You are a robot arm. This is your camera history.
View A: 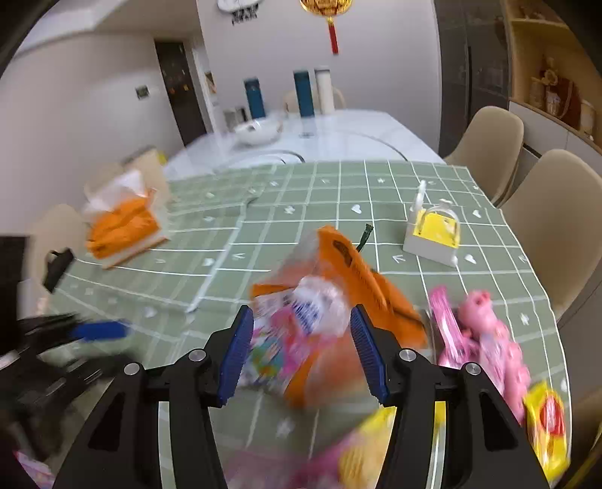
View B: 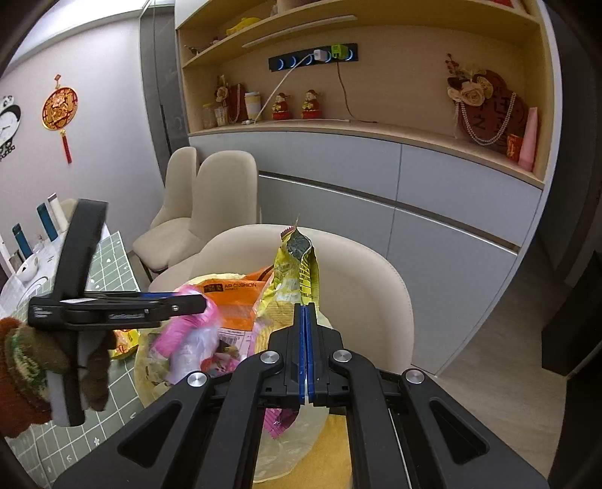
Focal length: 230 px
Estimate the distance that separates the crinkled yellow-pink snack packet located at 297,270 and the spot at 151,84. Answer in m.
Somewhere around 2.082 meters.

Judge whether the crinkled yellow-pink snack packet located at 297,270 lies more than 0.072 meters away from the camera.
Yes

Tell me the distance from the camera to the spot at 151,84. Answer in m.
1.188 meters.

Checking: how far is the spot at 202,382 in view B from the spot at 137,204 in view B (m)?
Around 2.345 meters, point to point.

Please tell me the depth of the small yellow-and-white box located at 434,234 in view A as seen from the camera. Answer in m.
Roughly 0.232 meters.

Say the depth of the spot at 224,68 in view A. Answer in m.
It's 1.356 meters away.

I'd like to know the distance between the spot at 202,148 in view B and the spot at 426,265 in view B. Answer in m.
My estimate is 1.250 meters.

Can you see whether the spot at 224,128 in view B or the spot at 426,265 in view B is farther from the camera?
The spot at 224,128 in view B, I'd say.

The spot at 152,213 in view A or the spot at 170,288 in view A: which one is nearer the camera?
The spot at 170,288 in view A is closer to the camera.

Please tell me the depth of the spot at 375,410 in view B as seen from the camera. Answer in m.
Its depth is about 0.051 meters.

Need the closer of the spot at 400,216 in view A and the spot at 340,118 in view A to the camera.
The spot at 400,216 in view A, by the look of it.

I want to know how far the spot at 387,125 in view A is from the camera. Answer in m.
It's about 0.664 meters away.

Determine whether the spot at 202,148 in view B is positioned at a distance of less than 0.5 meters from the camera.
No

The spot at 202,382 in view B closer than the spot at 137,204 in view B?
Yes

